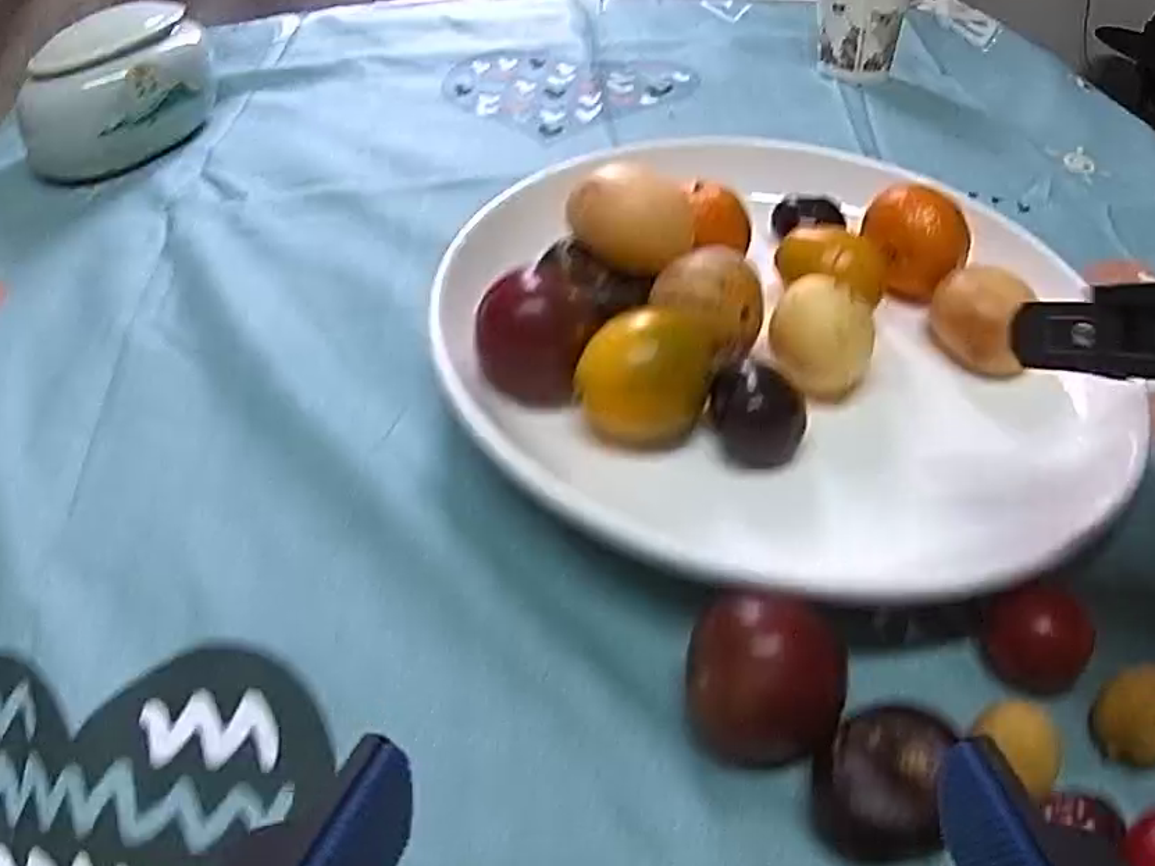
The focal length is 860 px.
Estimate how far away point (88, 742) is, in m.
0.185
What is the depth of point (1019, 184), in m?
0.445
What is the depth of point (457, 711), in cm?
20.9
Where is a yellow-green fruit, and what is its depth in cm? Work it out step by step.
Location: (646, 373)
Opposite edges: (623, 444), (661, 309)
Apparent size = sqrt((661 - 623)^2 + (444 - 309)^2) = 140 px
Physical size: about 4.3 cm
Distance from the camera = focal length * physical size / apparent size = 860 * 4.3 / 140 = 26.4 cm
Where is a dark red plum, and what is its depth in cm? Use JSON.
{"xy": [528, 331], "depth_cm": 25.5}
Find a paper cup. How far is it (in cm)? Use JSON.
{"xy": [862, 22], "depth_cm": 51.1}
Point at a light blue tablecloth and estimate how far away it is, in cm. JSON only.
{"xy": [146, 470], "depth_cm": 25.4}
